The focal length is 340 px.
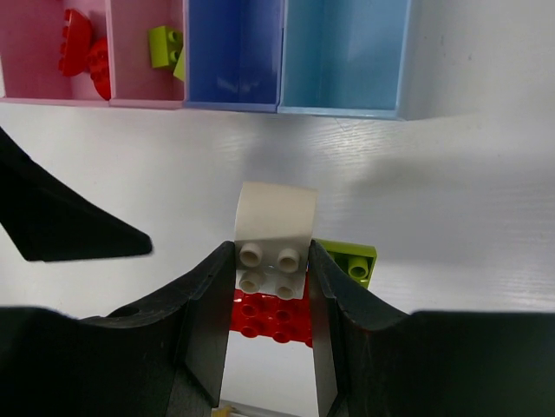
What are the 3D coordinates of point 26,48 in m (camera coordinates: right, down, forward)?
(-0.260, -0.158, 0.338)

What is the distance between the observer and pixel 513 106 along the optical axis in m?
0.23

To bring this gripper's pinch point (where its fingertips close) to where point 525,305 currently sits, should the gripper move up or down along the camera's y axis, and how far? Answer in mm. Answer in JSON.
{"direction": "down", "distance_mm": 54}

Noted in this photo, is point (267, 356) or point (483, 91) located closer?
point (483, 91)

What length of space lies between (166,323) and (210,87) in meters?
0.23

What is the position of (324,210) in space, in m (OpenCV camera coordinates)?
(0.034, 0.004, 0.295)

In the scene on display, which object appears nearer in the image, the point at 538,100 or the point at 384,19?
the point at 538,100

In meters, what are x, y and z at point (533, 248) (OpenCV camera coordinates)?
(0.176, 0.030, 0.238)

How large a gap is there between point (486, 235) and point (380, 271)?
8.4cm

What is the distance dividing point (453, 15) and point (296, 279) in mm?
214

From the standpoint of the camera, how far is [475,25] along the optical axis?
227mm

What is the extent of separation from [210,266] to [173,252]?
0.28 metres

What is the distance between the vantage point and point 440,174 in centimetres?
25.3

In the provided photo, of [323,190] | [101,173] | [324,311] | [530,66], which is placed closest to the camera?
[324,311]

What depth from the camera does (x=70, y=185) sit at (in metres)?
0.42

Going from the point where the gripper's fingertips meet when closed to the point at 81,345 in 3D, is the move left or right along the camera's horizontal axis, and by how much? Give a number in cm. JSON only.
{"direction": "left", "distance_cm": 2.0}

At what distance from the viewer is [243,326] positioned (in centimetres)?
16.3

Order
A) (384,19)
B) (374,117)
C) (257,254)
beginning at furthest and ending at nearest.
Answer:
(384,19)
(374,117)
(257,254)

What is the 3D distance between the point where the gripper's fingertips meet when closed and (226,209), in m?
0.19

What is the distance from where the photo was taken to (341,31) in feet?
0.85

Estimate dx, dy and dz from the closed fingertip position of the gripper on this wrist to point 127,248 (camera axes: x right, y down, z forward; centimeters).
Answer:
(-8.9, 0.7, 5.4)

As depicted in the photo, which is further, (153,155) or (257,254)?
(153,155)

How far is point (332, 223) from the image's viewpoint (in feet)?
0.97

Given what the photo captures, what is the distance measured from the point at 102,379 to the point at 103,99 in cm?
38.9

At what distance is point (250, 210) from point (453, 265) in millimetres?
196

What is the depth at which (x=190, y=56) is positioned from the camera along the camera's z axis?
0.785 feet

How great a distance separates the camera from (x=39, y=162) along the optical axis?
43.7cm
